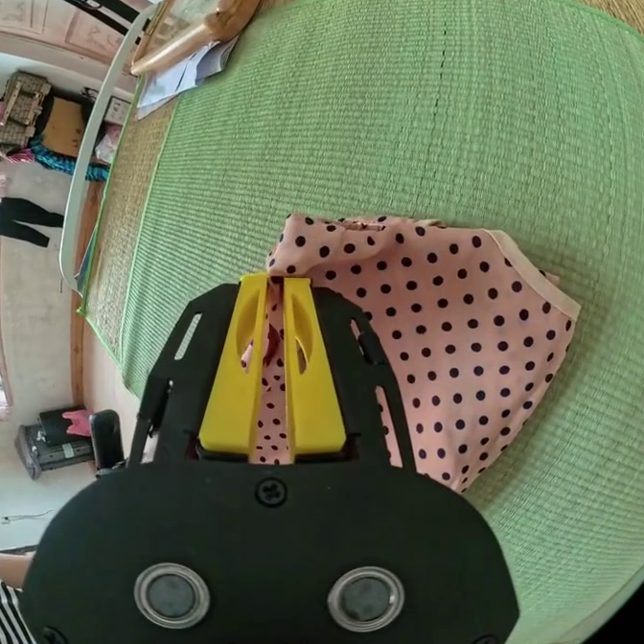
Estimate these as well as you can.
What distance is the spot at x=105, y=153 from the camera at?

As far as I can tell, the spot at x=105, y=153 is 1.067 metres from the camera.

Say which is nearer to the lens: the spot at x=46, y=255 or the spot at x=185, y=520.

Looking at the spot at x=46, y=255 and the spot at x=185, y=520, what sits nearer the lens is the spot at x=185, y=520.

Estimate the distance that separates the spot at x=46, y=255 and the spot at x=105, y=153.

The spot at x=46, y=255 and the spot at x=105, y=153 sit about 1.228 metres from each other.

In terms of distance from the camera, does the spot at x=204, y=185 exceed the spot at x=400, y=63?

Yep

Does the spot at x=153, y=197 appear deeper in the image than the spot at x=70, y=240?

Nope

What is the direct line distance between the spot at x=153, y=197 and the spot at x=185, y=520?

The spot at x=185, y=520 lies at a distance from the spot at x=153, y=197 of about 0.472 metres.

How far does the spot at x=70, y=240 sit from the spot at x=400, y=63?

The straight-line distance between the spot at x=400, y=63 and the spot at x=70, y=240 is 0.797 metres.

